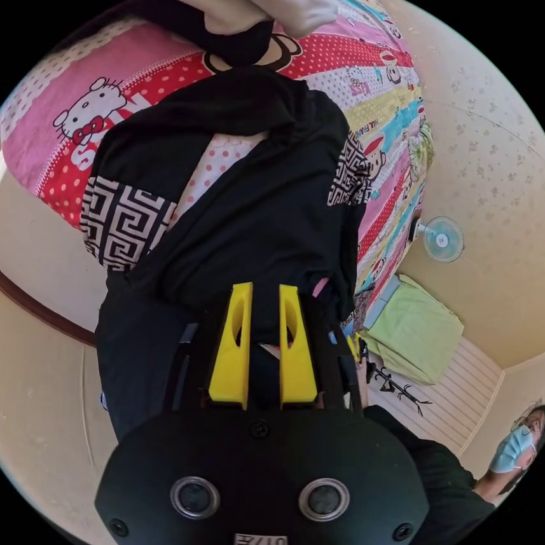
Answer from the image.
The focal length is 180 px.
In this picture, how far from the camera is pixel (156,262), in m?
Maybe 0.226 m.
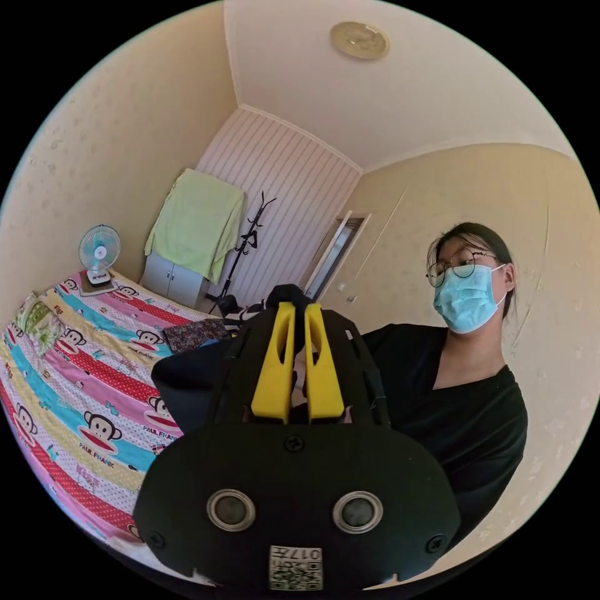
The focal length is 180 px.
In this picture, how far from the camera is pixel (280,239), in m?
Maybe 2.321 m.
